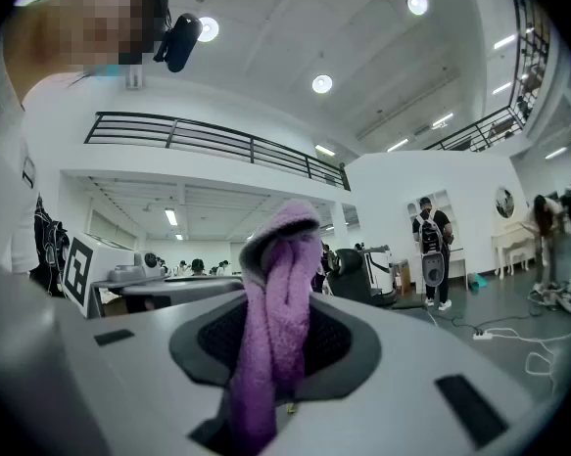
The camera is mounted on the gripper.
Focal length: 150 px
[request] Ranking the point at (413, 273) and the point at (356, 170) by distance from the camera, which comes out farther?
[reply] point at (356, 170)
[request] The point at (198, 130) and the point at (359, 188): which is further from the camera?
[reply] point at (359, 188)
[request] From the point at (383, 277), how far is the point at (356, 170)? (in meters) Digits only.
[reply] 2.71
